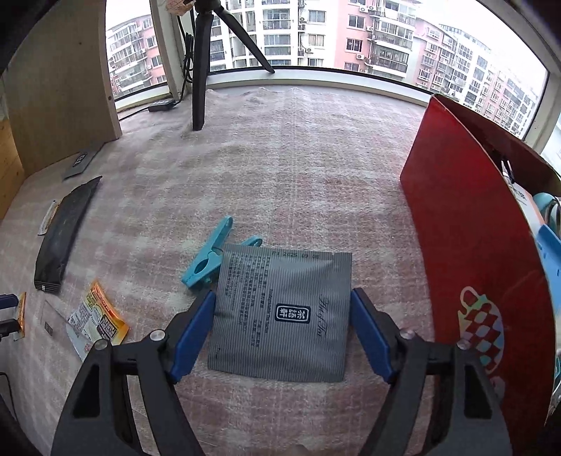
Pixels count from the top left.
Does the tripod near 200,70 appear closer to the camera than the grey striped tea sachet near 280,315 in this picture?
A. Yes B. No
B
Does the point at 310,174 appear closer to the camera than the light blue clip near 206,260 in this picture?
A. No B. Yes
A
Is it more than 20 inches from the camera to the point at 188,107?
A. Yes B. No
B
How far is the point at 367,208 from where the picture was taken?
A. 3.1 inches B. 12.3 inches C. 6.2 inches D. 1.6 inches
C
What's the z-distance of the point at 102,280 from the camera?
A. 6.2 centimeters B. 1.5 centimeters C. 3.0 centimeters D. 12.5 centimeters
D
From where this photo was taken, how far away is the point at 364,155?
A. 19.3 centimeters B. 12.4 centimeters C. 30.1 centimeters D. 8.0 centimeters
A
